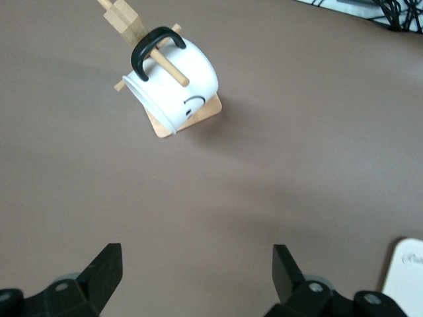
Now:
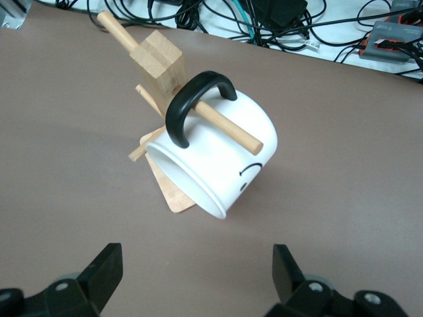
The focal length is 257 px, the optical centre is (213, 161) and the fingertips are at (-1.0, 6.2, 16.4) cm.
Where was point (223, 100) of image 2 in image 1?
[176, 48]
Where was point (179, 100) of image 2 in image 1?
[138, 48]
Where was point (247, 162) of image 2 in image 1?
[190, 94]
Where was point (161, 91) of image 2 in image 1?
[128, 41]
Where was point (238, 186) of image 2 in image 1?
[184, 112]
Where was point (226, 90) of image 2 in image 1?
[176, 41]
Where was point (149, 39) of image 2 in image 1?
[116, 4]
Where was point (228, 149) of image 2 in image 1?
[175, 83]
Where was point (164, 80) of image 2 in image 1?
[127, 34]
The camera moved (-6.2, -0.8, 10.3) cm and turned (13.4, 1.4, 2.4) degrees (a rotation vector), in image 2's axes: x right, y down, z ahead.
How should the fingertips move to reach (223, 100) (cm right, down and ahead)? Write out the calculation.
Match in image 1: (176, 48)
Lens distortion: small
Corrected for the turn = (176, 48) rotated by (-13.4, -1.4, -2.4) degrees = (169, 115)
Shift in x = 169 - 223 = -54 px
Pixels from centre = 169 - 213 = -44 px
Depth = (focal length * move right - pixels from centre * move ahead) / shift = (257 * (-6.2) - (-44) * 10.3) / (-54) = (-1593.4 - (-453.2)) / (-54) = -1140.2 / (-54) = 21.1 cm
Right of the camera = (x - centre x) * depth / focal length = (223 - 213) * 21.1 / 257 = 0.8 cm
Down from the camera = (y - centre y) * depth / focal length = (100 - 161) * 21.1 / 257 = -5.0 cm
Offset = (right, down, depth) - fingertips = (0.8, -5.0, 21.1) - (-1.0, 6.2, 16.4) = (1.8, -11.2, 4.7) cm
Would the fingertips close on that exact spot? no
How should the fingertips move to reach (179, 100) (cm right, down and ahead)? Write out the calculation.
Match in image 1: (138, 48)
Lens distortion: small
Corrected for the turn = (138, 48) rotated by (-13.4, -1.4, -2.4) degrees = (133, 117)
Shift in x = 133 - 179 = -46 px
Pixels from centre = 133 - 213 = -80 px
Depth = (focal length * move right - pixels from centre * move ahead) / shift = (257 * (-6.2) - (-80) * 10.3) / (-46) = (-1593.4 - (-824)) / (-46) = -769.4 / (-46) = 16.7 cm
Right of the camera = (x - centre x) * depth / focal length = (179 - 213) * 16.7 / 257 = -2.2 cm
Down from the camera = (y - centre y) * depth / focal length = (100 - 161) * 16.7 / 257 = -4.0 cm
Offset = (right, down, depth) - fingertips = (-2.2, -4.0, 16.7) - (-1.0, 6.2, 16.4) = (-1.2, -10.2, 0.3) cm
Would the fingertips close on that exact spot? no
